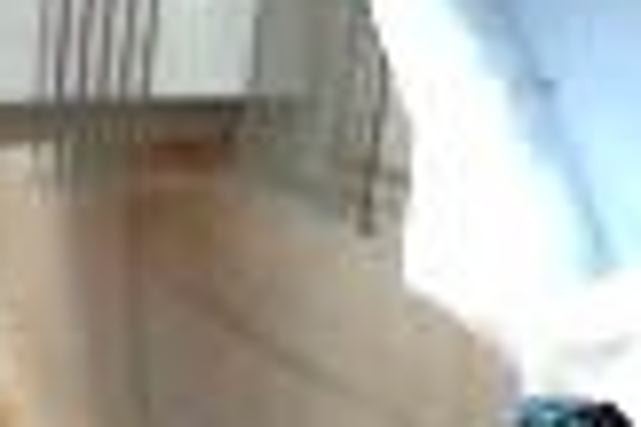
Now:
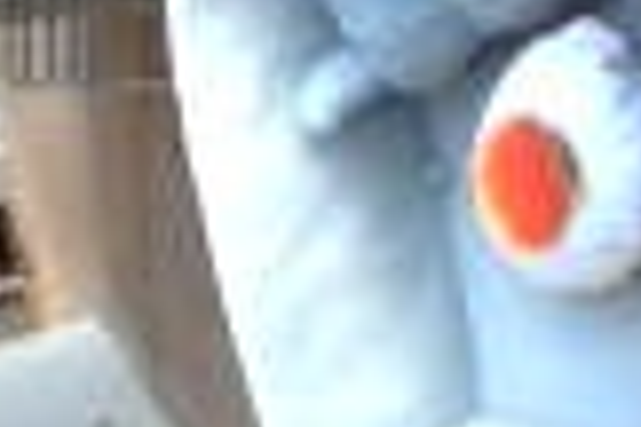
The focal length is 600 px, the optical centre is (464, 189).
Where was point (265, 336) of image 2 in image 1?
[463, 154]
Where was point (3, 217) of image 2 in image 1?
out of view
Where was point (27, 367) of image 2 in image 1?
out of view
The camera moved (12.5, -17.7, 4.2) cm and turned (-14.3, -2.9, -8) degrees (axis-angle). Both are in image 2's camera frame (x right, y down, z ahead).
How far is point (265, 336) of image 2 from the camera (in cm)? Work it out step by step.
Same point in image 1: (463, 154)
Lens distortion: too large to triangulate
Depth ≈ 28.8 cm
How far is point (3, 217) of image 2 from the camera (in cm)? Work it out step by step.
Same point in image 1: out of view, so can't triangulate
Depth ≈ 507.8 cm
